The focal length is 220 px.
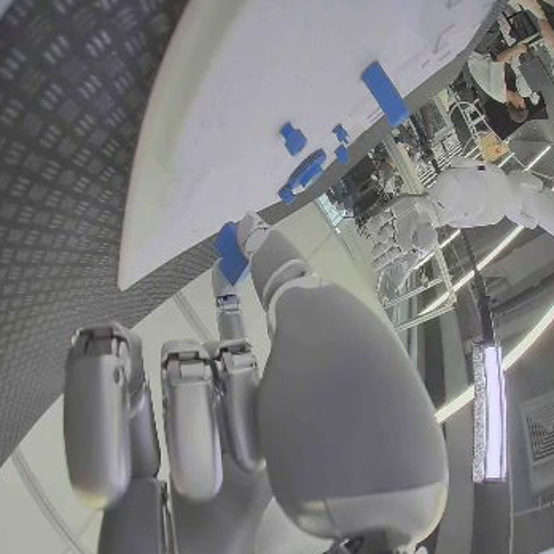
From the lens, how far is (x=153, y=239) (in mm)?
139

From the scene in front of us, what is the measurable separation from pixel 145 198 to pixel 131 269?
2.63 inches

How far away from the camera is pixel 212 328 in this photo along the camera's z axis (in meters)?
1.082

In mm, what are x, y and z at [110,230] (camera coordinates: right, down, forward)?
(-88, -23, 96)

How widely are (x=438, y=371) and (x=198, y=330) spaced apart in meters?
3.029

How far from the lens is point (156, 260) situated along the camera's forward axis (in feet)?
0.564

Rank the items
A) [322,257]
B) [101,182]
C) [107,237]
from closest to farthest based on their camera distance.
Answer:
1. [101,182]
2. [107,237]
3. [322,257]

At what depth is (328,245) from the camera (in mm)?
1533

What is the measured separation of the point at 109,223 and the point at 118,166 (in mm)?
31

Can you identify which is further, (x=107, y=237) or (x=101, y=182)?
(x=107, y=237)

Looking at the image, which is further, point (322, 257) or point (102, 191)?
point (322, 257)

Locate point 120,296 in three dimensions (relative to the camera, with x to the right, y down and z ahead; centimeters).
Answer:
(-13.8, 1.0, 16.1)

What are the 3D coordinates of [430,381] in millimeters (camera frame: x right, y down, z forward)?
(2120, 1074, 2364)

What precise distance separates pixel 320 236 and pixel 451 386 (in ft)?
7.542

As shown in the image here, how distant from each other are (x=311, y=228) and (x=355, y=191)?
90.4 centimetres

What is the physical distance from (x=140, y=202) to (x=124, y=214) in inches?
0.41

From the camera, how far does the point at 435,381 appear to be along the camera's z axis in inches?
90.51

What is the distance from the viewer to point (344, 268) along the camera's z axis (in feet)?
4.951

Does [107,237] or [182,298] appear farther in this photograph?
[182,298]

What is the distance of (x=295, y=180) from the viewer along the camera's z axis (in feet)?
0.909

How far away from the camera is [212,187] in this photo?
0.148m

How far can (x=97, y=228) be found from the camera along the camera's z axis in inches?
3.40

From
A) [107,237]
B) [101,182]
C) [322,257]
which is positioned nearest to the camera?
[101,182]
